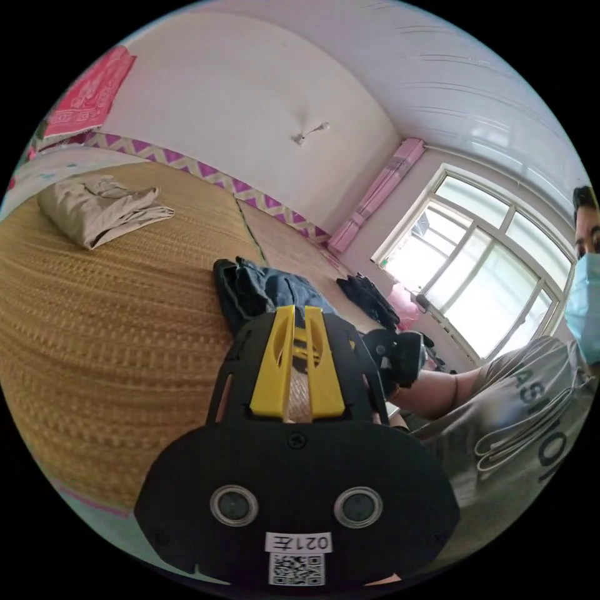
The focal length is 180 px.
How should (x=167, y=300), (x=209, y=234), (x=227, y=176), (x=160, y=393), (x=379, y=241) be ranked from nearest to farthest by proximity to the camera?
(x=160, y=393) → (x=167, y=300) → (x=209, y=234) → (x=227, y=176) → (x=379, y=241)

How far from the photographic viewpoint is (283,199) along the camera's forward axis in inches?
93.76

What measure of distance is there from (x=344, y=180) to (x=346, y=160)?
14.23 inches

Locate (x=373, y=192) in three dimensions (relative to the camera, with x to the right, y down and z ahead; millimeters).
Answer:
(1170, -1859, 2442)

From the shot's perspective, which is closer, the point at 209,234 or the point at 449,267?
the point at 209,234

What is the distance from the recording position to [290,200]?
242.8 centimetres

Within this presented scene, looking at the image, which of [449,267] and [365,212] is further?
[365,212]

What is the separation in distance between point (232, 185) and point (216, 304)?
2.309 meters

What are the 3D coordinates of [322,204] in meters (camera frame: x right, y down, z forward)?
(0.321, -1.682, 2.654)

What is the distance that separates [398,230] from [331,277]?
5.940 ft

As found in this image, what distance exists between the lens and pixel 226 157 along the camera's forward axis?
1.638 m

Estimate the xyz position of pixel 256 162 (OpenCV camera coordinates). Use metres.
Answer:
(-0.621, -1.899, 1.854)

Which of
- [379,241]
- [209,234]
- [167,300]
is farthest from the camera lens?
[379,241]

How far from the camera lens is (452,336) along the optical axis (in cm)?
175.3

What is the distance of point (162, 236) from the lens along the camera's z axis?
46.8cm

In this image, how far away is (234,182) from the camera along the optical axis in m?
1.924

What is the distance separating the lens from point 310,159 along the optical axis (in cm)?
207.4

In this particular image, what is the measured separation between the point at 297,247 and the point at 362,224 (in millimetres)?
1778

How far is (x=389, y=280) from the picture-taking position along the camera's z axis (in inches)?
93.95

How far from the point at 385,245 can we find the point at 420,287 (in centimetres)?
85.0

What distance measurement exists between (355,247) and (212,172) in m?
2.455

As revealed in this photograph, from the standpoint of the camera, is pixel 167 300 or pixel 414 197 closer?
pixel 167 300

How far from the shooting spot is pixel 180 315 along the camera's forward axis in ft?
1.082
